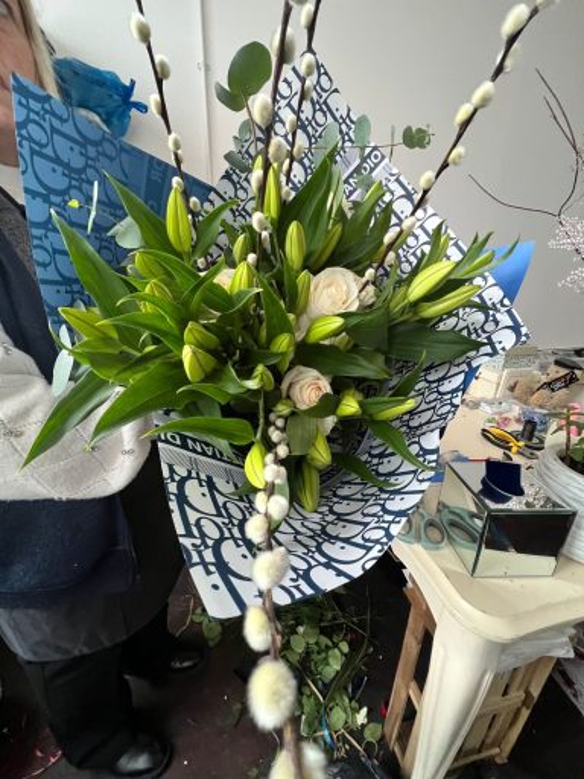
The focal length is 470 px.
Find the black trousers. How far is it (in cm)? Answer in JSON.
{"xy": [99, 694], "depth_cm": 97.0}
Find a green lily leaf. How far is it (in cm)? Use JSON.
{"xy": [95, 273], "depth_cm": 46.3}
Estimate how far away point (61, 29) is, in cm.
127.8
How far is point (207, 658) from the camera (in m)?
1.42
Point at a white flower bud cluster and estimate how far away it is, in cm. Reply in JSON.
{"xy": [271, 694], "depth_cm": 29.7}
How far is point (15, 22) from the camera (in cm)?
71.6
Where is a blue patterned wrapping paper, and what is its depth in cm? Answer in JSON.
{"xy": [203, 466], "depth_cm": 49.7}
